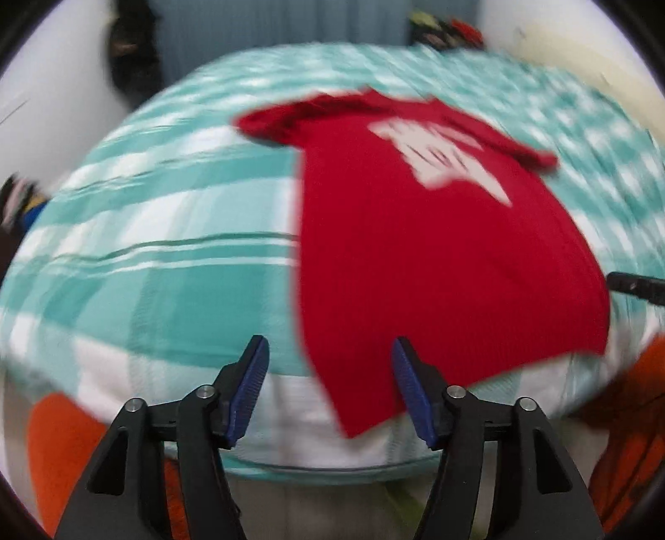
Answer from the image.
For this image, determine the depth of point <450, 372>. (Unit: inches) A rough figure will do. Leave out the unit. 5
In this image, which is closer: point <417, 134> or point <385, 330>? point <385, 330>
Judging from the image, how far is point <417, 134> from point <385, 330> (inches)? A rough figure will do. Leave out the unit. 12
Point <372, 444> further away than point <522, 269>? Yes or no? no
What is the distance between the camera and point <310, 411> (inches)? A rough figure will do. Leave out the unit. 5
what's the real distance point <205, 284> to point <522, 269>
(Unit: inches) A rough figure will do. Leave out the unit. 10
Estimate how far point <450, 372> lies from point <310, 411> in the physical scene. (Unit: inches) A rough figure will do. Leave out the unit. 3
